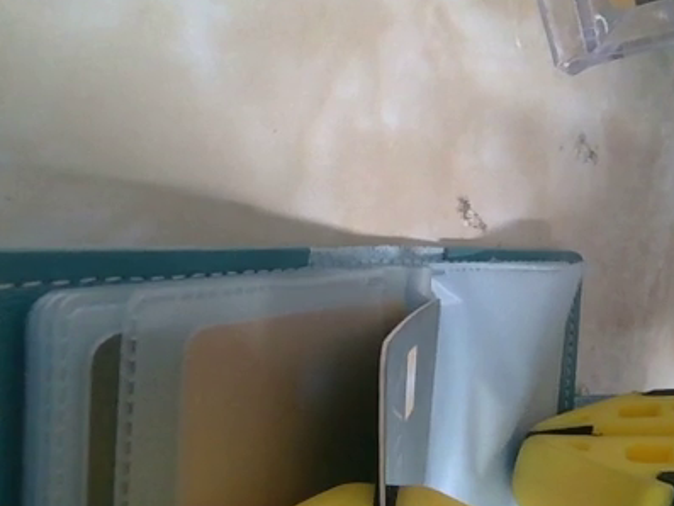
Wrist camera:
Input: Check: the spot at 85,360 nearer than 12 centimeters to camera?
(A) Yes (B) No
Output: (A)
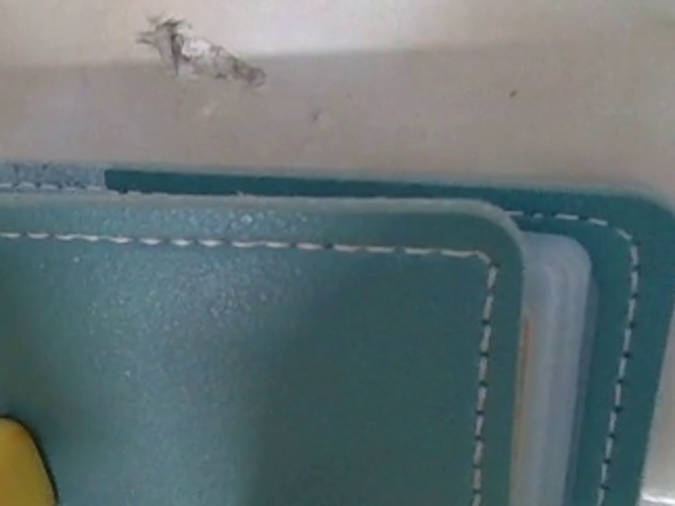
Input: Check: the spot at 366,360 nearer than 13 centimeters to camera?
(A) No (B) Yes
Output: (B)
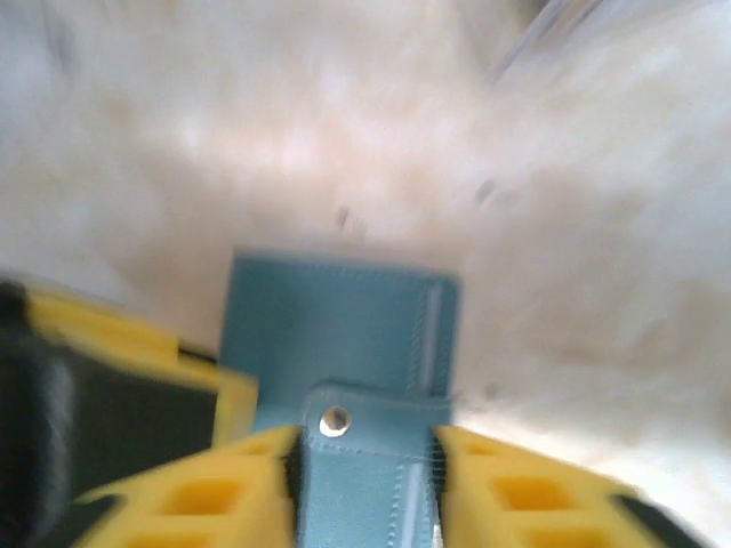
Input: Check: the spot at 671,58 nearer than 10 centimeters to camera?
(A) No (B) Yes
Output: (A)
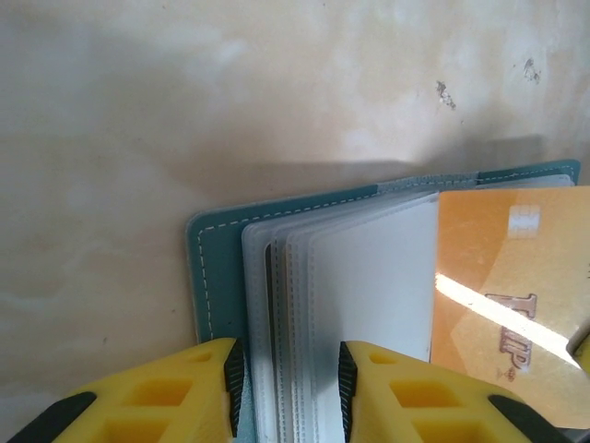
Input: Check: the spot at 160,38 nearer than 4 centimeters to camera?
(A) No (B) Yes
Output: (A)
